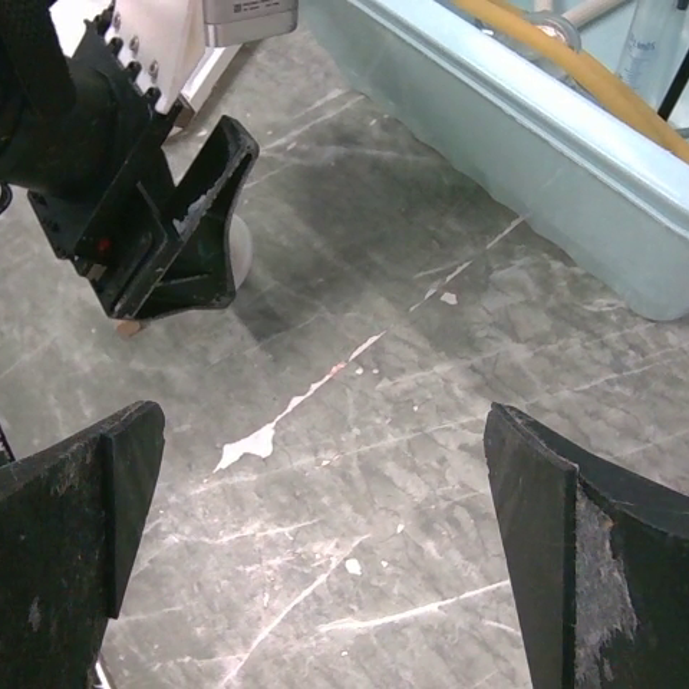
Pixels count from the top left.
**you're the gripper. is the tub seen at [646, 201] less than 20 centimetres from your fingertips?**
yes

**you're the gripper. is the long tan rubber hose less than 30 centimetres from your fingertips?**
yes

